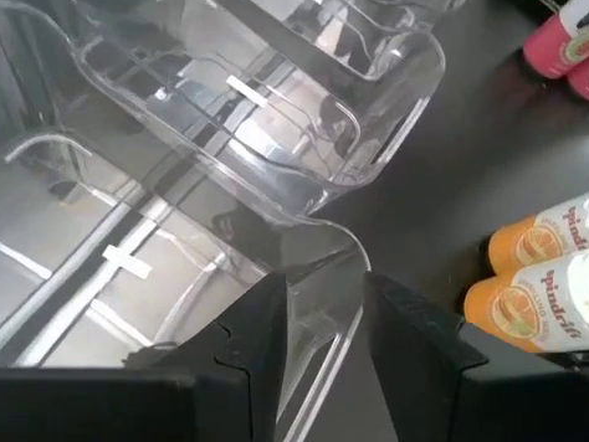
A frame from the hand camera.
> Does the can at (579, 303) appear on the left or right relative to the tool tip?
Right.
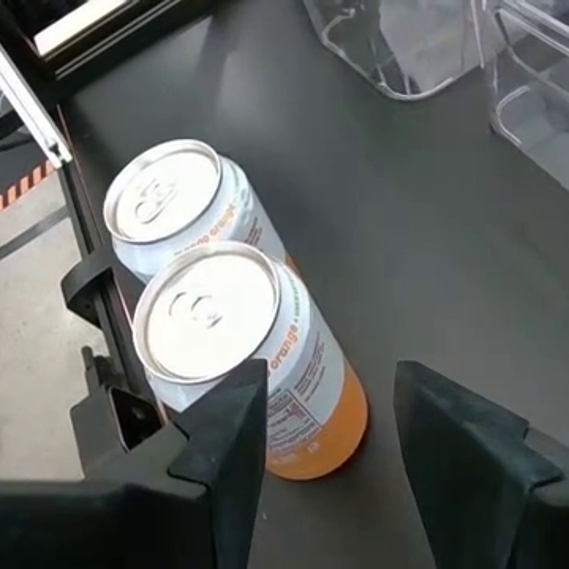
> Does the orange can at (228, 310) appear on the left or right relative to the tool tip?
Left.
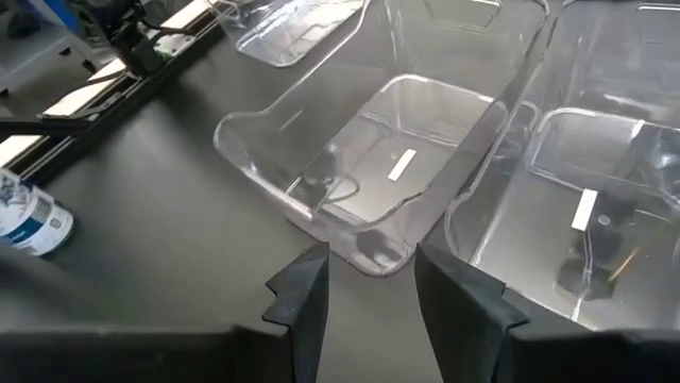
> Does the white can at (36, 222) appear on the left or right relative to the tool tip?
Left.
